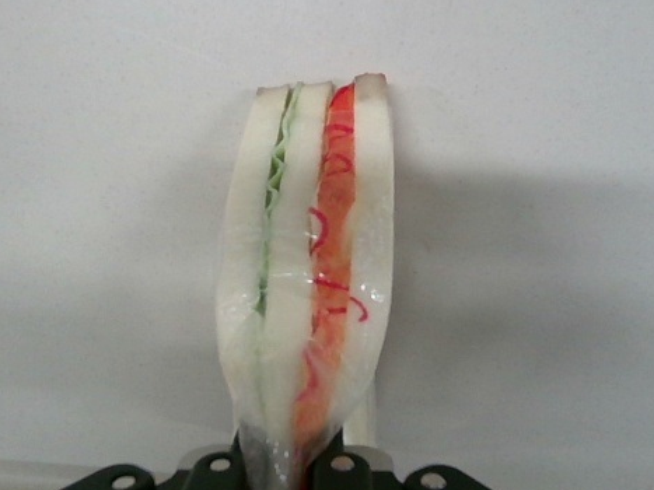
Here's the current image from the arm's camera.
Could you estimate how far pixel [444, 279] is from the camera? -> 21.9cm
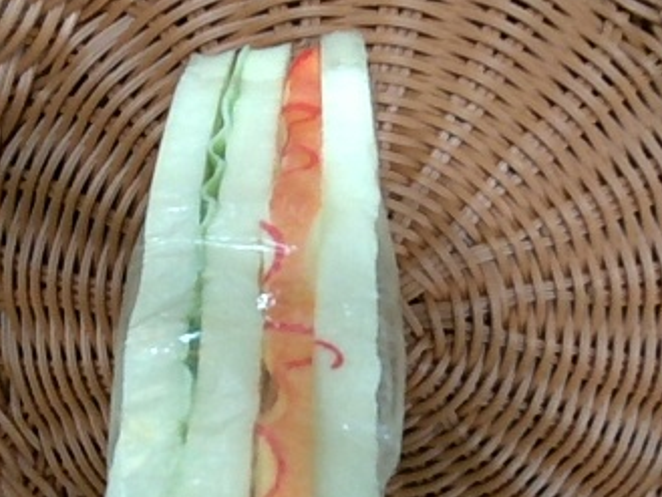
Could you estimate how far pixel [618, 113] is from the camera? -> 21.2cm
